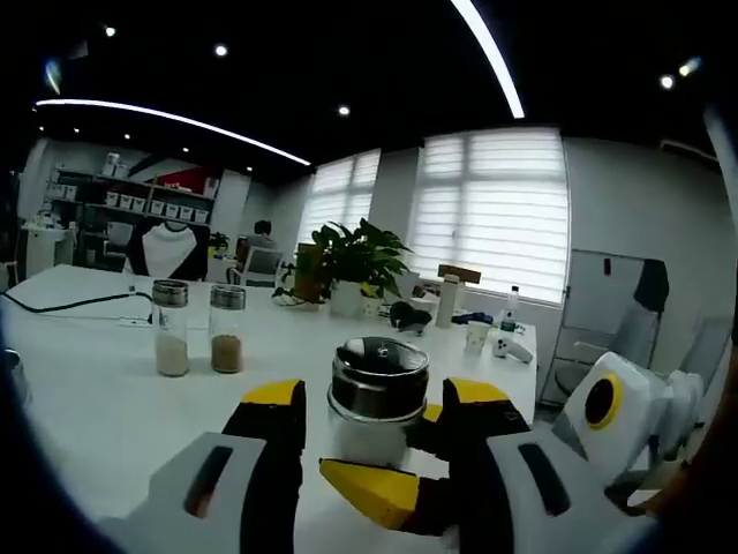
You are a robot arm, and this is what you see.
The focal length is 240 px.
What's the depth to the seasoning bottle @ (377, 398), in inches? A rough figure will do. ~3 in
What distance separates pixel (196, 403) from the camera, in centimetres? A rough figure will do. ~19 cm
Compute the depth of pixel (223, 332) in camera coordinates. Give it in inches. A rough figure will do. ~11 in
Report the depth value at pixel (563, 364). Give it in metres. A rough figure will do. ~1.29 m
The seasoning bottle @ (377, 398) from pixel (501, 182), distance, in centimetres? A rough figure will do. ~246 cm
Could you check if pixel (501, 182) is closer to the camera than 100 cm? no
